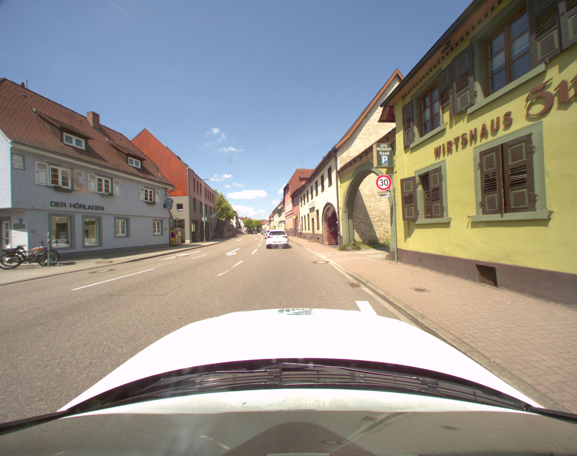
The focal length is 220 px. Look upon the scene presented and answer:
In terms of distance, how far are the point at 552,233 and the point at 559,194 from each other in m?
0.65

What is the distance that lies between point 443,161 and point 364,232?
809cm

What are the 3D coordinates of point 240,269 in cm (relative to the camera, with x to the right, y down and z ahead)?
(-194, 156, 805)

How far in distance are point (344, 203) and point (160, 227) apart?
1662 centimetres

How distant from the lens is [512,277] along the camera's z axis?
168 inches

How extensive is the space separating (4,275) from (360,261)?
557 inches

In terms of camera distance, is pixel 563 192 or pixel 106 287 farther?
pixel 106 287

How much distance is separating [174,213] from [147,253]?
13.1m

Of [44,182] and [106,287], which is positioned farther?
[44,182]

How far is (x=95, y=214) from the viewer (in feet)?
46.0

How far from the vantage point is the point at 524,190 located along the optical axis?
4028 millimetres

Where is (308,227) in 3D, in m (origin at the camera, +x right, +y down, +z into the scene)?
(1.80, 0.10, 24.19)

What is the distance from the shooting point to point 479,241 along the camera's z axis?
4.94m

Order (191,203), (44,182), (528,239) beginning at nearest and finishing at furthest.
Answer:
1. (528,239)
2. (44,182)
3. (191,203)

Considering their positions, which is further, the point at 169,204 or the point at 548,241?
the point at 169,204

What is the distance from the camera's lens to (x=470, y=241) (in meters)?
5.19

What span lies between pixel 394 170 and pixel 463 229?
11.7 ft

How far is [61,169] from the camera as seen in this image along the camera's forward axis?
40.0 feet

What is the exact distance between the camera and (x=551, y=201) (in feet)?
12.0

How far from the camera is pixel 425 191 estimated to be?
6793mm

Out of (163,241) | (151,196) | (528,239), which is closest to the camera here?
(528,239)

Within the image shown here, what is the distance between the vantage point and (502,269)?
174 inches

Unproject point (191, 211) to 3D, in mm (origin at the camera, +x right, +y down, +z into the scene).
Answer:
(-13190, -1896, 28096)
